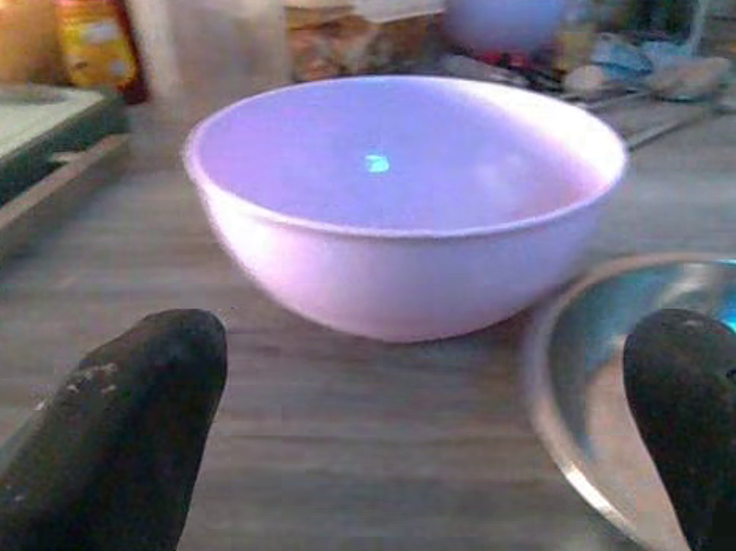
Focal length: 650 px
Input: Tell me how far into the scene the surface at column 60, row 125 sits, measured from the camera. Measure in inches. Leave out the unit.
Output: 14.1
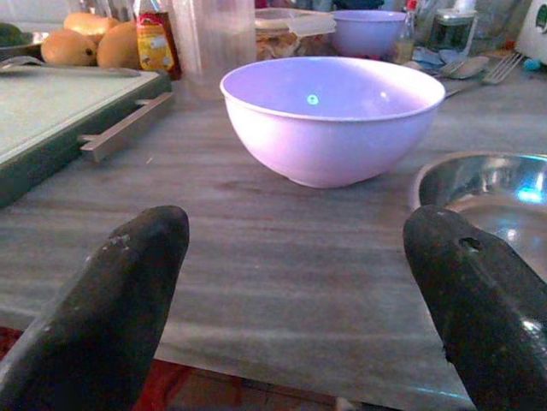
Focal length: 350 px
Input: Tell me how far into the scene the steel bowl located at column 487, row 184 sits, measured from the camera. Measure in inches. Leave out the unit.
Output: 8.2
